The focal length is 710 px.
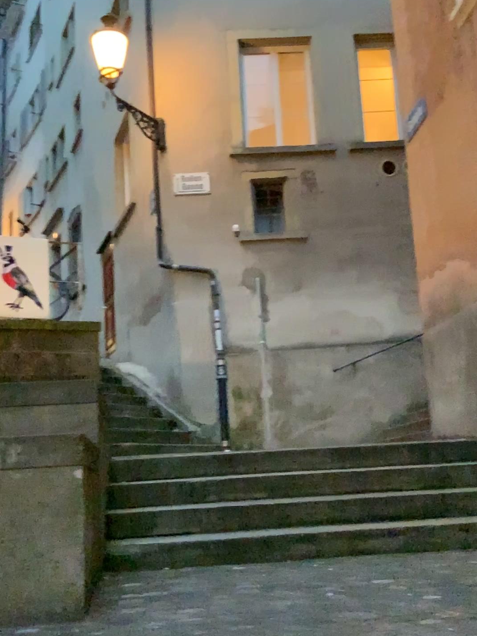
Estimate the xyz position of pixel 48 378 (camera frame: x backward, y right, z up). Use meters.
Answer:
(-3.90, -1.03, -0.33)

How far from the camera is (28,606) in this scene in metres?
2.46

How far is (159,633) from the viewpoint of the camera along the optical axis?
214 centimetres

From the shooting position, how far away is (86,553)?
8.40 ft

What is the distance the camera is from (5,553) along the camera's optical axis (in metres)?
2.50

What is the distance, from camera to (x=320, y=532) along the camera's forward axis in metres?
3.95

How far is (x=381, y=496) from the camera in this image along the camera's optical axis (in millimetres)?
4331

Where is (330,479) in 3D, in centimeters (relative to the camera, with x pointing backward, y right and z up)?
(-458, 60, -105)

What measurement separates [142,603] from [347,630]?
3.12 feet

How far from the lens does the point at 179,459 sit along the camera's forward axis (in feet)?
15.9

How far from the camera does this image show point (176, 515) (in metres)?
4.22

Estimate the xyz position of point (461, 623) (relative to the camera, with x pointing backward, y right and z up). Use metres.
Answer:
(-2.06, 0.66, -0.90)

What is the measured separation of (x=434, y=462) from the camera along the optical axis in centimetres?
471
